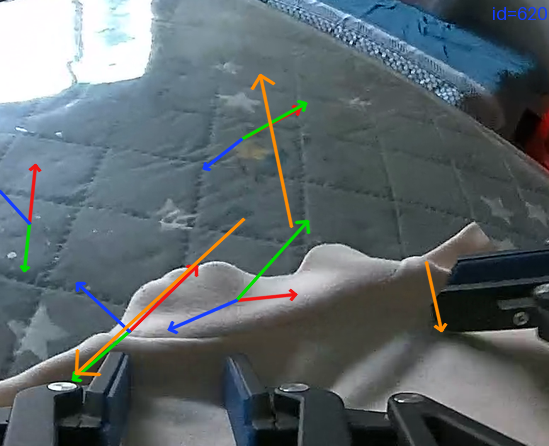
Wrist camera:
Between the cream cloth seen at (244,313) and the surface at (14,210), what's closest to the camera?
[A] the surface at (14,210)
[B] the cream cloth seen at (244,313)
[B] the cream cloth seen at (244,313)
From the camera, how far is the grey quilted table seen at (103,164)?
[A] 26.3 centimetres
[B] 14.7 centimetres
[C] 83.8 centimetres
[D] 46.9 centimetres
[A] 26.3 centimetres
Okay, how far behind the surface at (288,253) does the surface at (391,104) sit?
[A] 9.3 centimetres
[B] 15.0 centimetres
[B] 15.0 centimetres
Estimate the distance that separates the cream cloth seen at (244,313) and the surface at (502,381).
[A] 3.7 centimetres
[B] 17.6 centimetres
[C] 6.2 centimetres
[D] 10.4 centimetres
[D] 10.4 centimetres
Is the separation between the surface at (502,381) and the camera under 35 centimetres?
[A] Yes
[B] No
[A] Yes
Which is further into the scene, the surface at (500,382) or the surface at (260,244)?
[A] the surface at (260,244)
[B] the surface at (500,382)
[A] the surface at (260,244)
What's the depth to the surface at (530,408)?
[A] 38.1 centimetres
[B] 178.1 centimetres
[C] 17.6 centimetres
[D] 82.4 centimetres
[C] 17.6 centimetres
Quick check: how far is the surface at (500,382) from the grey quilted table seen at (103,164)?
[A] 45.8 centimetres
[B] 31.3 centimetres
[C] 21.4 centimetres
[C] 21.4 centimetres
